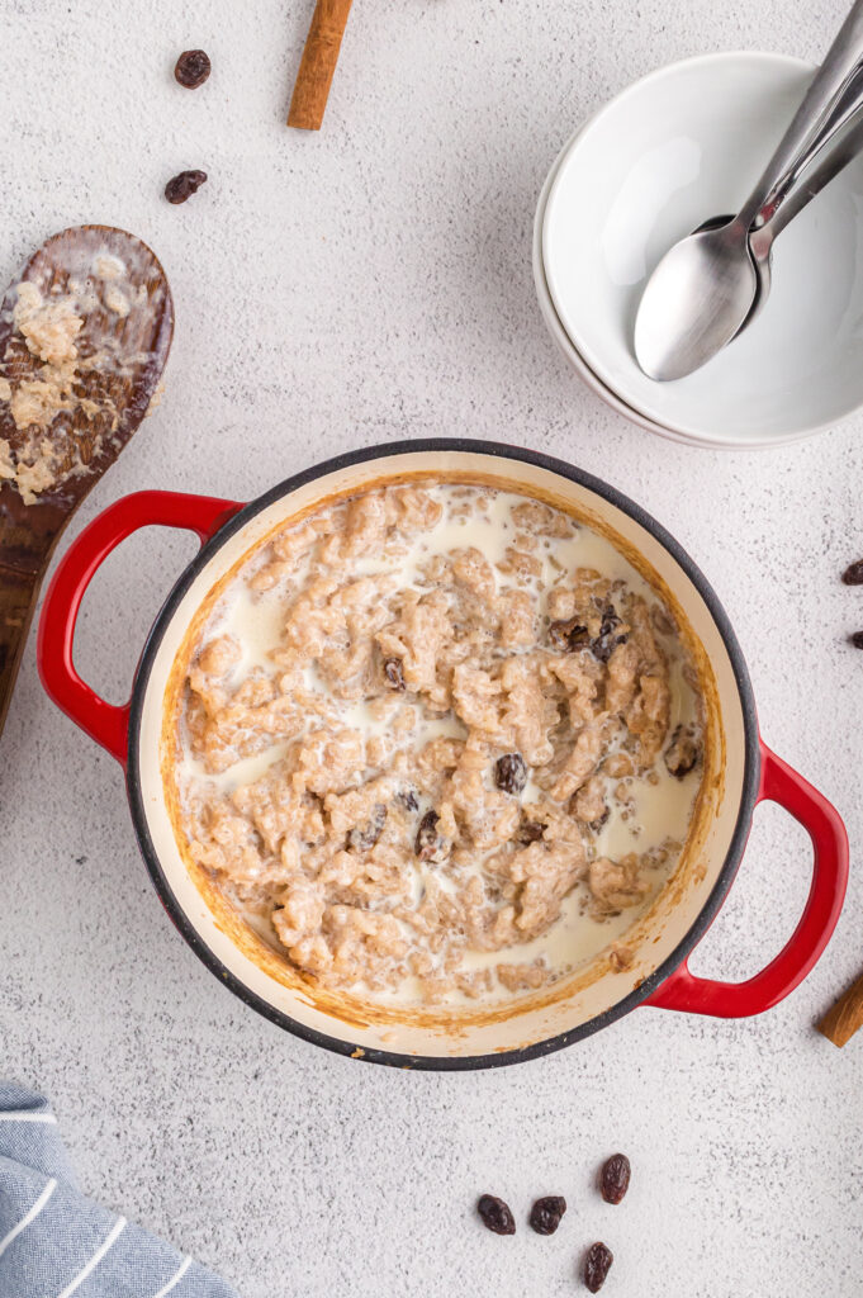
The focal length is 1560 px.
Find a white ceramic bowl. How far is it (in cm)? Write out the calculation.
Pixel: (563, 334)
Opposite edges: (545, 178), (659, 435)
Apparent size = √((659 − 545)² + (435 − 178)²) = 281 px
Physical size ≈ 9.0 cm
Depth = focal length × physical size ÷ apparent size = 1560 × 9.0 ÷ 281 = 50.0 cm
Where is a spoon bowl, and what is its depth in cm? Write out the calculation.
Pixel: (696, 301)
Opposite edges: (649, 375), (741, 224)
Apparent size = √((741 − 649)² + (375 − 224)²) = 177 px
Physical size ≈ 5.7 cm
Depth = focal length × physical size ÷ apparent size = 1560 × 5.7 ÷ 177 = 50.2 cm
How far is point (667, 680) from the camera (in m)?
0.520
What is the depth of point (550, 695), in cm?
51.3
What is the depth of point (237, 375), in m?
0.527
